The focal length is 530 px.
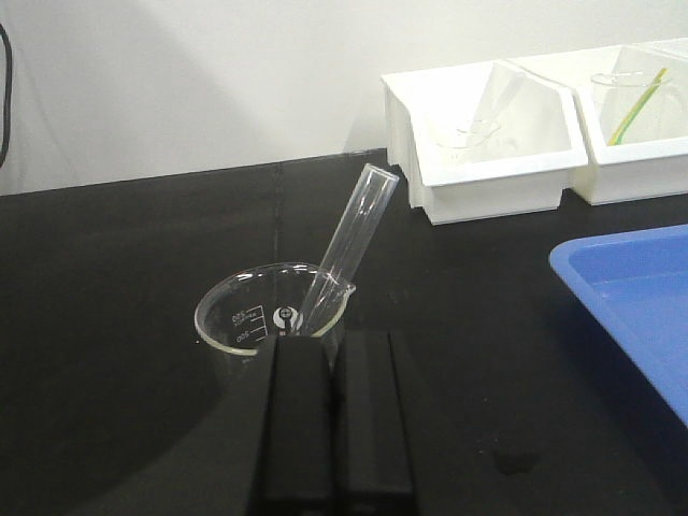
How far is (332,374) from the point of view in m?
0.099

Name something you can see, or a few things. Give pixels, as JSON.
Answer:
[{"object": "wide glass beaker", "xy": [242, 313]}]

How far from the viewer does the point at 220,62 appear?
2.348 ft

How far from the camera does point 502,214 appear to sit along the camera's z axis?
54.3 centimetres

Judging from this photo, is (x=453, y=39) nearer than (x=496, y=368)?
No

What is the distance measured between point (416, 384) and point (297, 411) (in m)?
0.021

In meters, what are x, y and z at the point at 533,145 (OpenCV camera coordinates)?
(0.204, -0.094, 0.560)

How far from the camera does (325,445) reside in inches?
3.13

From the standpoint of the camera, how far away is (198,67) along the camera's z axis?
2.351 feet

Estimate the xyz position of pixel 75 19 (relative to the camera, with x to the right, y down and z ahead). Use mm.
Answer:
(-331, -274, 680)

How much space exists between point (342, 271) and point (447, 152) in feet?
1.423

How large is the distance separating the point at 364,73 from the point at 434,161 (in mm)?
285

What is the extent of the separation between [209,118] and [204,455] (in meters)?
0.722

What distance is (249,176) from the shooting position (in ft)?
2.375

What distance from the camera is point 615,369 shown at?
13.53 inches

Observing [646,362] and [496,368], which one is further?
[496,368]

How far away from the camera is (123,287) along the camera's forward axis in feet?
1.635

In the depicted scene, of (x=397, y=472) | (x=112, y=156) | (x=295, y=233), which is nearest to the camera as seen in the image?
(x=397, y=472)
